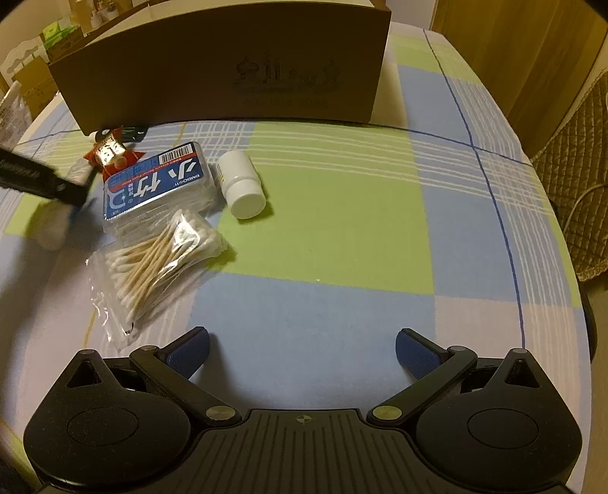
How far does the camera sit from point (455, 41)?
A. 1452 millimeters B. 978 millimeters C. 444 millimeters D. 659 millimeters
C
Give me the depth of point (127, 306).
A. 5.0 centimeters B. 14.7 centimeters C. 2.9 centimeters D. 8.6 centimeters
B
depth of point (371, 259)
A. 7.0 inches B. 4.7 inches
A
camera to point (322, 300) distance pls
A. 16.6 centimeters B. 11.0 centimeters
A
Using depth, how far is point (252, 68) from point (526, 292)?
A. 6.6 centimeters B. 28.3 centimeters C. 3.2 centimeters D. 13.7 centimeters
B
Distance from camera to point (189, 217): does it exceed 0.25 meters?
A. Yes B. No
B
